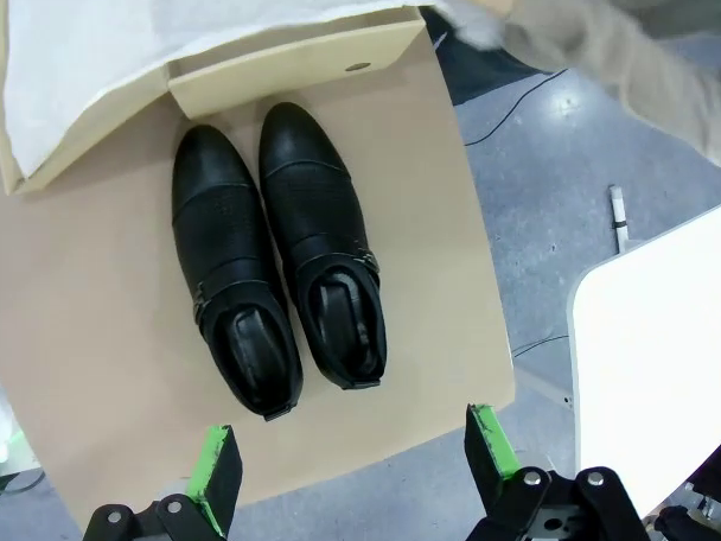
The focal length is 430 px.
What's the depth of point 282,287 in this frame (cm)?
36.1 cm
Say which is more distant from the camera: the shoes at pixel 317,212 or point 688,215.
Point 688,215
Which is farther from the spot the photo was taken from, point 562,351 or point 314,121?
Point 562,351
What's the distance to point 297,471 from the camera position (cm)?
45.1 cm
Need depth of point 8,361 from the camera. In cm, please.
36.5 cm
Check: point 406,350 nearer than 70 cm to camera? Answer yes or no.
Yes
